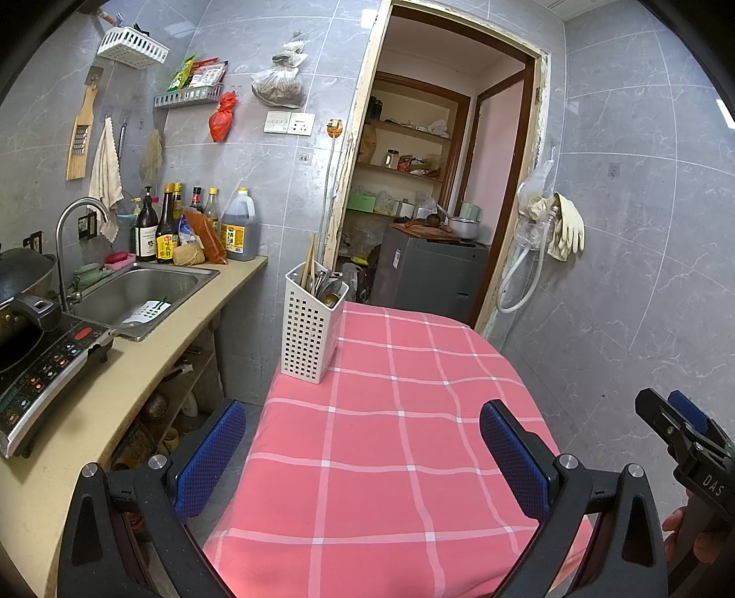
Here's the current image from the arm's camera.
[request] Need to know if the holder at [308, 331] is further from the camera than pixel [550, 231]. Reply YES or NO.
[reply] NO
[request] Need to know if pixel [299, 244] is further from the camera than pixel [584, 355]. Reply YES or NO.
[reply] YES
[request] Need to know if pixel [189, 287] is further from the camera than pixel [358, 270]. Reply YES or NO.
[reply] NO
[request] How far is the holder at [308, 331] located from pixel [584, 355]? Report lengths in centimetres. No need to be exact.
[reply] 85 centimeters
